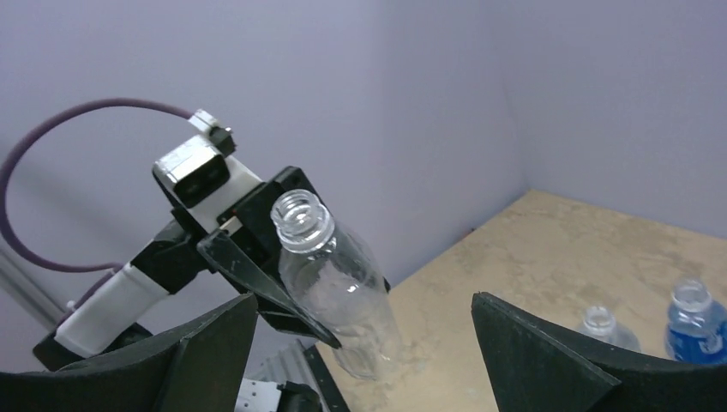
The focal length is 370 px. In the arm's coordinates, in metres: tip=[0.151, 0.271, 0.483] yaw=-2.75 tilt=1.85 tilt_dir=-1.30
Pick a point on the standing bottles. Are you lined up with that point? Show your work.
Standing bottles: pixel (695, 326)
Where the gripper would land if lowered vertically: below the picture
Gap right in the picture: about 0.249 m
Gap up in the picture: about 0.171 m
Picture right, in the arm's axes = (cos(yaw), sin(yaw)) = (cos(-2.75), sin(-2.75)) = (-0.924, -0.382)
Picture up, in the arm's axes = (-sin(yaw), cos(yaw)) = (0.382, -0.924)
Move = gap right * picture right + gap up * picture up = 0.249 * (-0.924, -0.382) + 0.171 * (0.382, -0.924) = (-0.165, -0.253) m
Goal = tip + move = (0.151, 0.271) + (-0.165, -0.253) = (-0.014, 0.018) m
Length of the move = sqrt((-0.165)^2 + (-0.253)^2) = 0.302 m
Lined up (within 0.02 m)? 0.302 >= 0.02, so no
